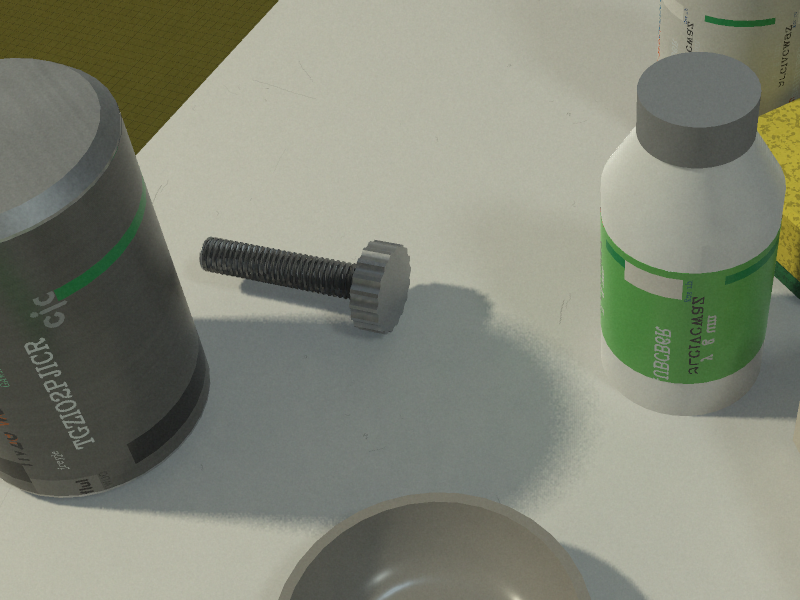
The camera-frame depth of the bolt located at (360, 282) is 38.9 cm.
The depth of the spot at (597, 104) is 47.3 cm.
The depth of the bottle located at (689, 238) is 32.1 cm.
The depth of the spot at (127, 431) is 36.0 cm.
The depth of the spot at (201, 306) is 42.5 cm.
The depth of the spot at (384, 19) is 52.6 cm.
